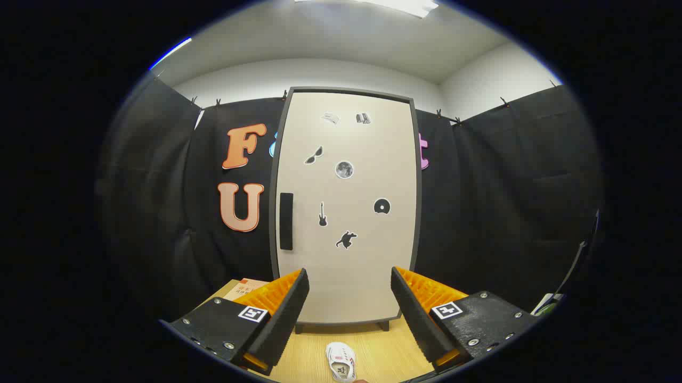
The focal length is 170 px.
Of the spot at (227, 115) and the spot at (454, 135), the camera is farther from the spot at (454, 135).
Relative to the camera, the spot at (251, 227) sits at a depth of 0.89 m.
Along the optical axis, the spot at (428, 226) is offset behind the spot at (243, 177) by 0.25 m.
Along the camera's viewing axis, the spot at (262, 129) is 0.90 m out.
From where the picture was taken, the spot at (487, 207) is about 0.85 m away.
